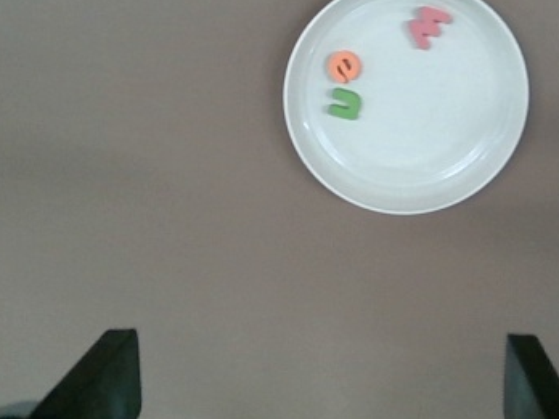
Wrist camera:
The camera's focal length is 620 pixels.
how much further does the gripper need to advance to be level with the beige plate seen at column 436, row 145 -> ~37 centimetres
left/right distance from the fingertips to the beige plate seen at column 436, row 145 -> right 7 centimetres
